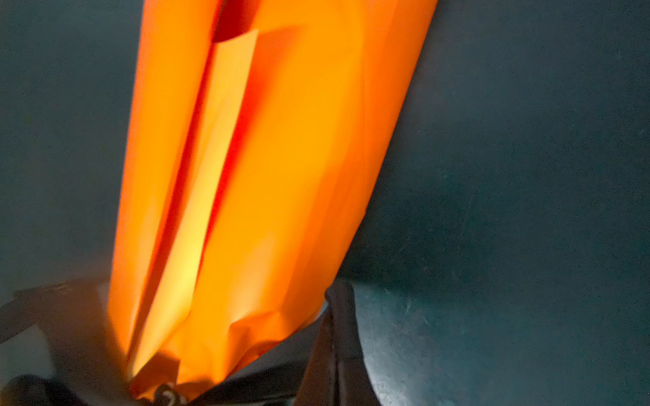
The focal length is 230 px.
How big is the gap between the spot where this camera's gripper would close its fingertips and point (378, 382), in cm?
7.1

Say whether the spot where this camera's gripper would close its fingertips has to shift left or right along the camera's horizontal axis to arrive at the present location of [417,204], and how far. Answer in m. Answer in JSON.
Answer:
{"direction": "right", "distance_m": 0.055}

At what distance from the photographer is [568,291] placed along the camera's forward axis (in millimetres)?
122

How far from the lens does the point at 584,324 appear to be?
0.12m

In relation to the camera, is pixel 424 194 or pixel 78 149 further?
pixel 78 149

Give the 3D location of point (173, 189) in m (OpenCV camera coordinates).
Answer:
(-0.067, -0.004, 0.098)

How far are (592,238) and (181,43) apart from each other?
0.706 ft

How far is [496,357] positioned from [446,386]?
3.1 centimetres

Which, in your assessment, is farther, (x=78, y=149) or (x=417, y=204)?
(x=78, y=149)

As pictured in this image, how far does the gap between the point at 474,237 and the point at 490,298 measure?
32 millimetres

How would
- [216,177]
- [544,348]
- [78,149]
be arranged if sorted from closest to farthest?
[216,177]
[544,348]
[78,149]

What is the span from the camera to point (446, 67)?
0.14m

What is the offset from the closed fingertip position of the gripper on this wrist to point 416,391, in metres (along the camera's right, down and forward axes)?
(0.051, 0.053, 0.035)

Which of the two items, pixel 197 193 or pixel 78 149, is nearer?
pixel 197 193

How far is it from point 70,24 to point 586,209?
0.41 m

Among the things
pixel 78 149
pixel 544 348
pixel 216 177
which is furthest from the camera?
pixel 78 149

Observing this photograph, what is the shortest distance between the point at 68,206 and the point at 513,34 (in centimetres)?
34.6

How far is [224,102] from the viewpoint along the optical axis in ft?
0.29

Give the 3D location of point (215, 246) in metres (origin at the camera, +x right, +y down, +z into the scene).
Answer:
(-0.048, 0.019, 0.094)

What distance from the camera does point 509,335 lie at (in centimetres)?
12.4

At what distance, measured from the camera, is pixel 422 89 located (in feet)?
0.47

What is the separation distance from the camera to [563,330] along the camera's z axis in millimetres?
120

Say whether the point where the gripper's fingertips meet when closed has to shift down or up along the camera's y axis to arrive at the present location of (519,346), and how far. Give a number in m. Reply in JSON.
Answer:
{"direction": "down", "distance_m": 0.025}

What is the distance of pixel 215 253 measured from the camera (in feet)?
0.31

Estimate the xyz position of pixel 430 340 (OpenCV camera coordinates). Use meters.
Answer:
(0.058, 0.077, 0.131)

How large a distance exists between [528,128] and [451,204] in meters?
0.06

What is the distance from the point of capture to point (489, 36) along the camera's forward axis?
141 mm
